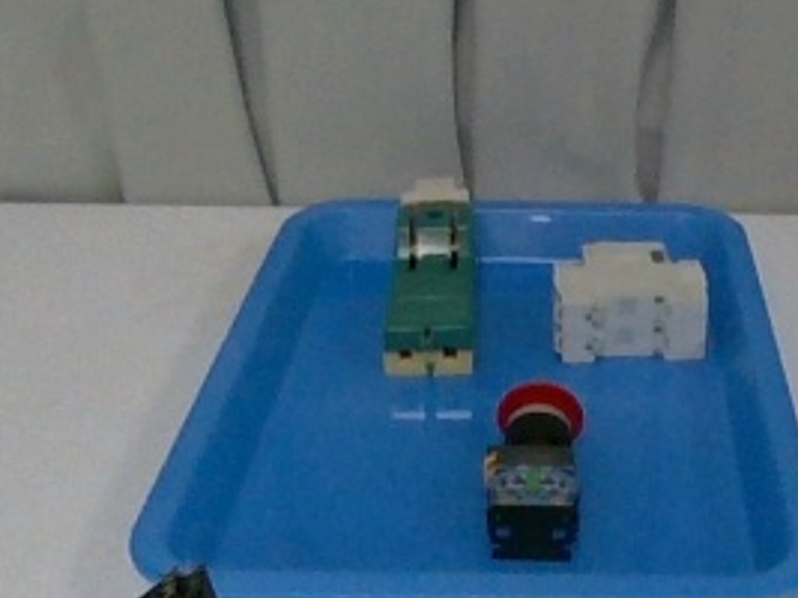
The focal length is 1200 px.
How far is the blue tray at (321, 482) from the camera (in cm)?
53.0
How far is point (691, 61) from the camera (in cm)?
70.3
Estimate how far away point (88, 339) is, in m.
0.63
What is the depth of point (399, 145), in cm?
73.4
